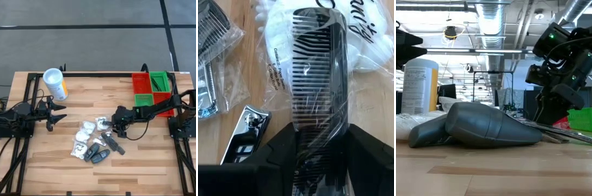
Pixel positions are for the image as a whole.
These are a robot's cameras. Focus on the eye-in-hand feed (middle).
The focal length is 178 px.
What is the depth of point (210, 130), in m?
0.105
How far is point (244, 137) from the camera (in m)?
0.094
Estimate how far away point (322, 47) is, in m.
0.088
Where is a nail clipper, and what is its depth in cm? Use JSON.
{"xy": [244, 136], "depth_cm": 9.4}
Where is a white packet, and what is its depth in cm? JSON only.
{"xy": [368, 38], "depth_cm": 10.1}
